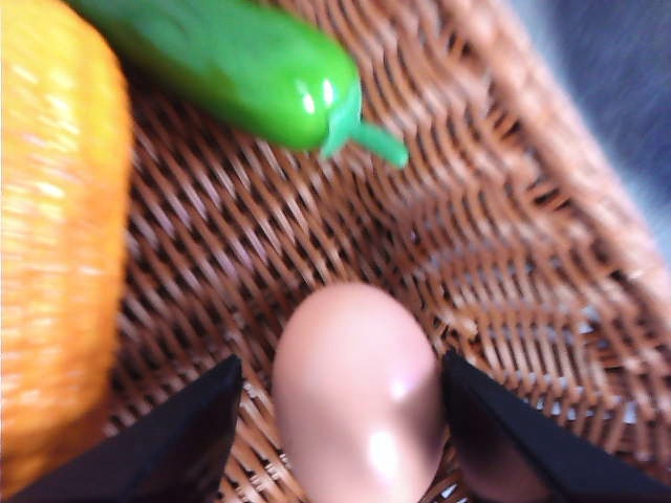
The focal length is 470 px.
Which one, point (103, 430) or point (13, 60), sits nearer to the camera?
point (13, 60)

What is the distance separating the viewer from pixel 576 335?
0.431 feet

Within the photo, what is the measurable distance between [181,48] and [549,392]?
14.0 centimetres

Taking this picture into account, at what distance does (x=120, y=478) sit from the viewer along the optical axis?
0.233 feet

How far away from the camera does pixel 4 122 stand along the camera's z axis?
0.301 ft

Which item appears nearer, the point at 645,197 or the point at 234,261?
the point at 234,261

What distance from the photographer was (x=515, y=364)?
15.1cm

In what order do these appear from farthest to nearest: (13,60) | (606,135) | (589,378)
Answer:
(606,135) → (589,378) → (13,60)

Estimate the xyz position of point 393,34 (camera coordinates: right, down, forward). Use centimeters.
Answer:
(1.1, -5.4, 12.0)

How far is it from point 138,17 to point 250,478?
13.1cm

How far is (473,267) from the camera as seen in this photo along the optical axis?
14.2cm

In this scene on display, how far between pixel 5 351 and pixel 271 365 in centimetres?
7.2

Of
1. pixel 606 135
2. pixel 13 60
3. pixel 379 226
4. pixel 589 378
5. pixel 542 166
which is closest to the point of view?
pixel 13 60

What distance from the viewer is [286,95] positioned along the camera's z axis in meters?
0.114

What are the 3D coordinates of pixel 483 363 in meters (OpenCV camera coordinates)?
(0.045, 0.037, 0.159)

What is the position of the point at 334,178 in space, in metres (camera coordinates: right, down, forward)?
(-0.005, -0.023, 0.152)

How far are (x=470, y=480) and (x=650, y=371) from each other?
56 mm

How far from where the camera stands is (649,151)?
0.603 ft

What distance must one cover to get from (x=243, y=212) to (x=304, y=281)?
0.029m

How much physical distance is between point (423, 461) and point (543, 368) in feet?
0.182

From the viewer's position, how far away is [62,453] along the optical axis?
0.100 m

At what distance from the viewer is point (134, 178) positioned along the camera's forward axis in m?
0.139
